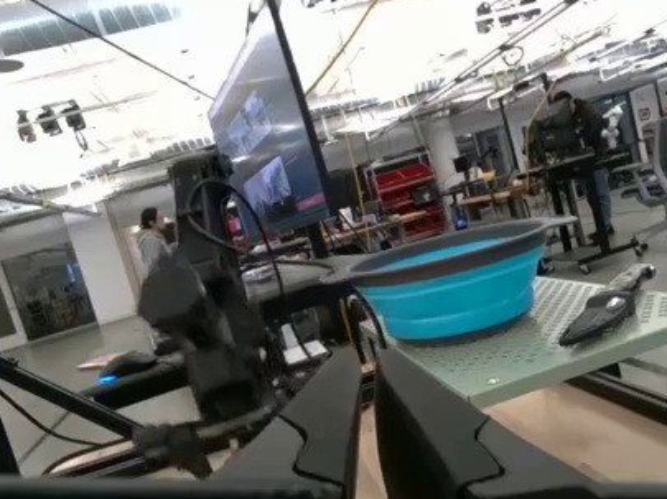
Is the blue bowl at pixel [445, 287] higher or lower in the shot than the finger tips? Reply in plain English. In the shot, the blue bowl at pixel [445, 287] appears higher than the finger tips.
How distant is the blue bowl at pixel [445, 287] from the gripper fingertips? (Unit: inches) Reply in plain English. 13.2 in in a straight line.
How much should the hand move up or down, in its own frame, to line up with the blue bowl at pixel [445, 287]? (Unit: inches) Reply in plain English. It's 3.9 in down.
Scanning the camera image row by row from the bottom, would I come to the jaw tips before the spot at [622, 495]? No.
